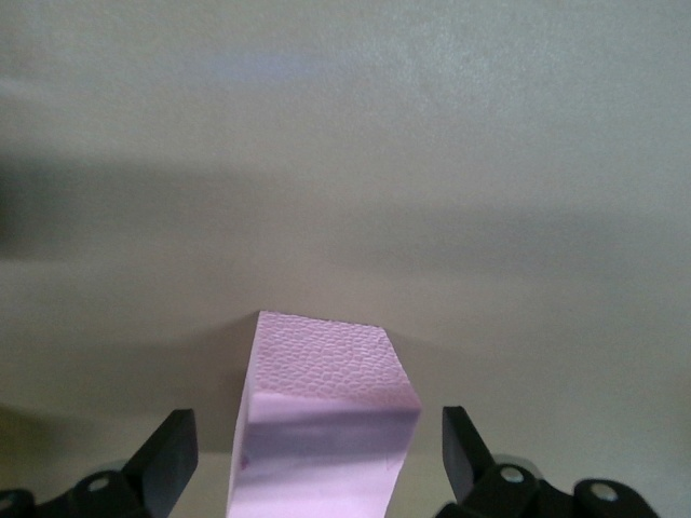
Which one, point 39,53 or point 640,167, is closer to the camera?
point 39,53

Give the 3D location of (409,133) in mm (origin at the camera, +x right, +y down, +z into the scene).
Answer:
(25, -52, 171)

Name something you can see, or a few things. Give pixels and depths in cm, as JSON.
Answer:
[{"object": "pale pink block", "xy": [324, 421], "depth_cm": 13.2}]

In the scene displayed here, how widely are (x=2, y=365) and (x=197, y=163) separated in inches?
4.73

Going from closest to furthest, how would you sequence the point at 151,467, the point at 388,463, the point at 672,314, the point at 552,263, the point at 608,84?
the point at 151,467, the point at 388,463, the point at 608,84, the point at 552,263, the point at 672,314

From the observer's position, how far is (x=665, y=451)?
25.4cm

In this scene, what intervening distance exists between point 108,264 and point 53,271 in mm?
21

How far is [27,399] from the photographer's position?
0.593ft

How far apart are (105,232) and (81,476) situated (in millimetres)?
122

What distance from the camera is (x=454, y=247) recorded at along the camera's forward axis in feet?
0.621

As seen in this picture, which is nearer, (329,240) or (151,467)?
(151,467)

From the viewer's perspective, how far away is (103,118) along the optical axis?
0.497ft

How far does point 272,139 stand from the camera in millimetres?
163

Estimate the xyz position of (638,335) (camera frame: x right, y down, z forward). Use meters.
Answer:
(0.156, 0.040, 0.222)

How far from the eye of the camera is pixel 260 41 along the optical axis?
0.498ft

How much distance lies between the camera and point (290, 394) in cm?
13.0

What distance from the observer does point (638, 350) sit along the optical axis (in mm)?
226

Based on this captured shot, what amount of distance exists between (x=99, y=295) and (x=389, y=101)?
0.142 m
